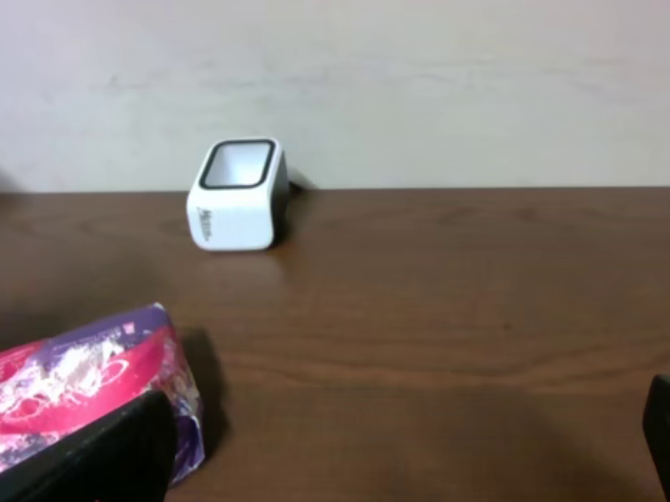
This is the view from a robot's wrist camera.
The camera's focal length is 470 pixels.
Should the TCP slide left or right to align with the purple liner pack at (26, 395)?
Left
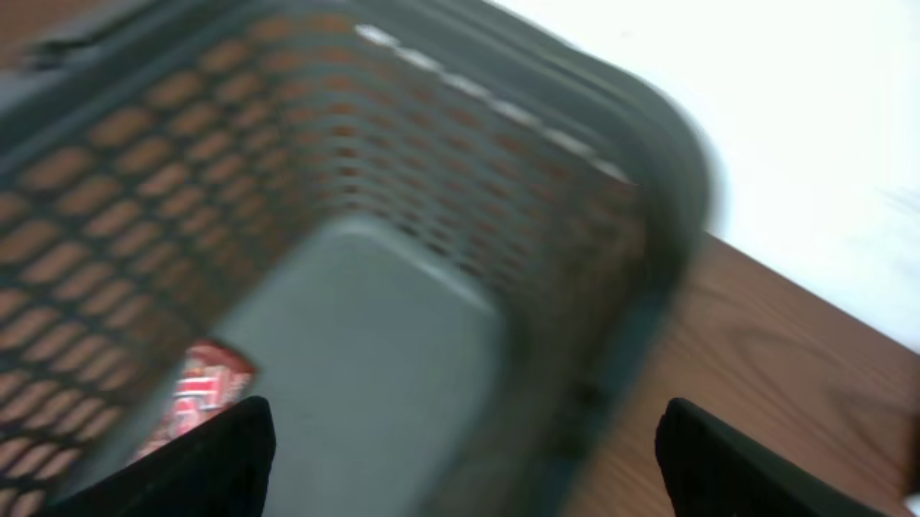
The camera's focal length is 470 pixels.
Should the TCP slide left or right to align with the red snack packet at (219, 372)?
Left
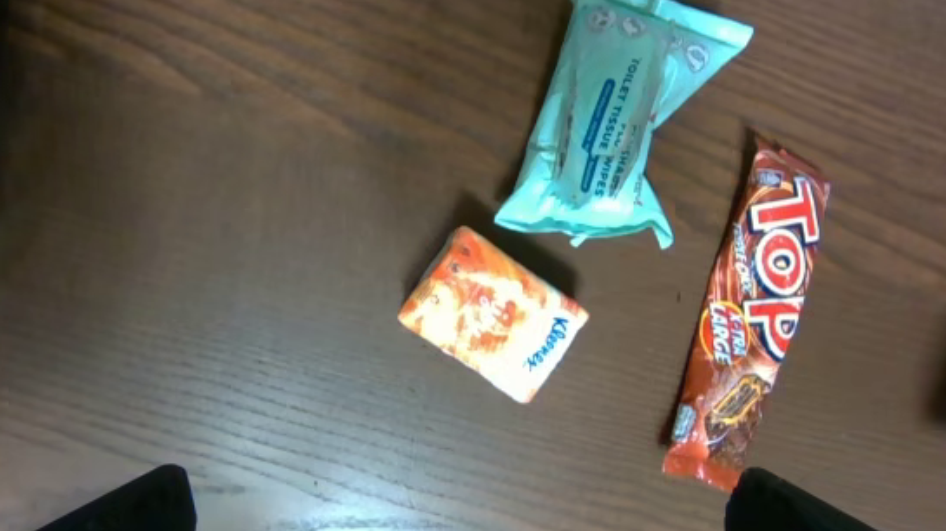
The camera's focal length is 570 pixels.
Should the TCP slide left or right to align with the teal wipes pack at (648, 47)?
Right
